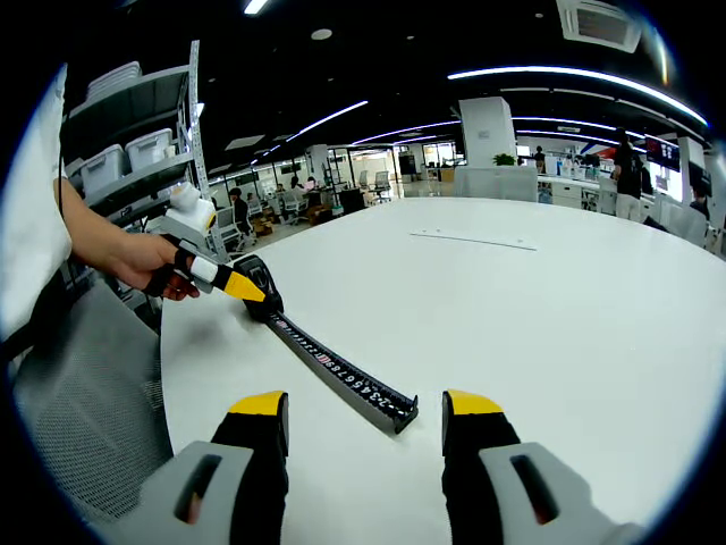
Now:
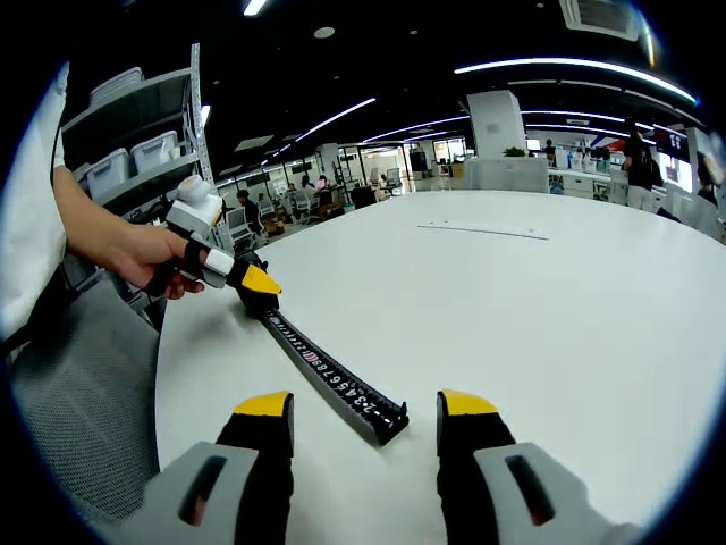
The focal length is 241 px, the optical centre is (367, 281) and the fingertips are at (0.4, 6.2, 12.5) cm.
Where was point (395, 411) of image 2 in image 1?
[407, 404]
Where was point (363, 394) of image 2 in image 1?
[377, 391]
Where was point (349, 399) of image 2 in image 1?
[365, 395]
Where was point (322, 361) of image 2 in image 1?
[335, 363]
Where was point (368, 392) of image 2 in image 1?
[381, 388]
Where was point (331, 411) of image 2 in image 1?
[348, 407]
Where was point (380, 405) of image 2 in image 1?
[394, 400]
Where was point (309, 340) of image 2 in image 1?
[319, 343]
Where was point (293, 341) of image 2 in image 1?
[303, 344]
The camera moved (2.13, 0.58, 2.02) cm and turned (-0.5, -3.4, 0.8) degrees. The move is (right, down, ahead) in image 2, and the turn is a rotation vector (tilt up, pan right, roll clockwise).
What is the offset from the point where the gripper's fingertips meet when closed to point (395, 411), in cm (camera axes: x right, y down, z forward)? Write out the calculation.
In image 1: (407, 404)
Lens distortion: too large to triangulate
Depth by eye ~ 12.5 cm
Right of the camera ~ 1.6 cm
Down from the camera ~ 7.6 cm
Offset = (right, down, depth) - fingertips = (1.6, 7.6, 12.5) - (0.4, 6.2, 12.5) = (1.2, 1.4, 0.0) cm
Between the fingers? maybe
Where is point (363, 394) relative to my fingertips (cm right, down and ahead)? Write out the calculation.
In image 1: (377, 391)
Lens distortion: small
With the camera's turn undone = (377, 391) rotated by (0.5, 3.4, -0.8) degrees = (393, 389)
Shift in x = 393 - 363 = 30 px
Pixels from centre = 393 - 367 = 26 px
Depth = (focal length * move right - pixels from centre * move ahead) / shift = (241 * 2.13 - 26 * 2.02) / 30 = (513.33 - 52.52) / 30 = 460.81 / 30 = 15.4 cm
Right of the camera ~ -0.3 cm
Down from the camera ~ 7.9 cm
Offset = (right, down, depth) - fingertips = (-0.3, 7.9, 15.4) - (0.4, 6.2, 12.5) = (-0.7, 1.7, 2.9) cm
Between the fingers? no
